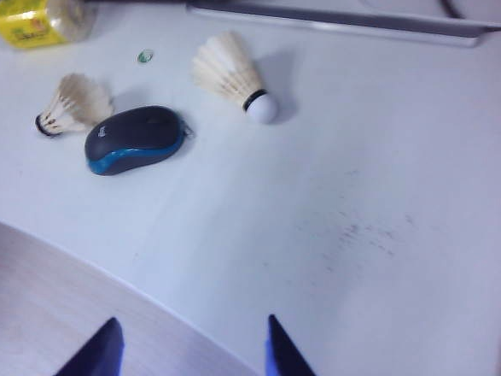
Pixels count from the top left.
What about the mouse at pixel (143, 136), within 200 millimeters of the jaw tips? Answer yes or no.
No

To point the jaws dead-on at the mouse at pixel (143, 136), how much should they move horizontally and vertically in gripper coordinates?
Left by 77 millimeters, down by 76 millimeters

